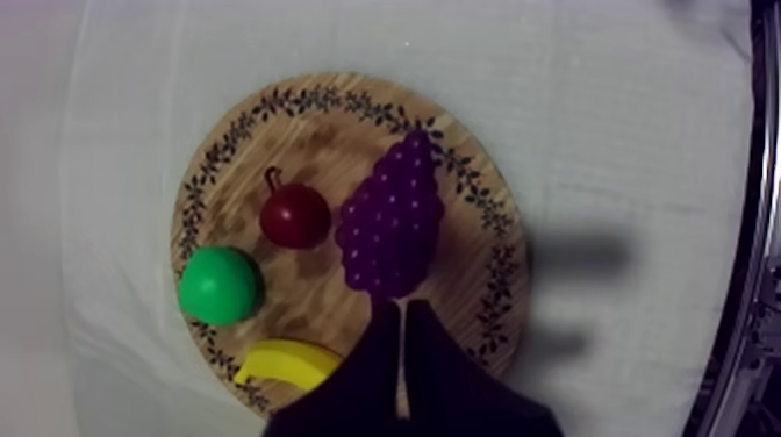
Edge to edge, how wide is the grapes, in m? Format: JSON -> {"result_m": 0.097}
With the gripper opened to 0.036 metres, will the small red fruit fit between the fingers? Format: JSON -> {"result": false}
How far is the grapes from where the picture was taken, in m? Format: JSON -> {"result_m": 0.295}
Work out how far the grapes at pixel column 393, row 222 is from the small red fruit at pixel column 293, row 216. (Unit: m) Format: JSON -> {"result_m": 0.080}
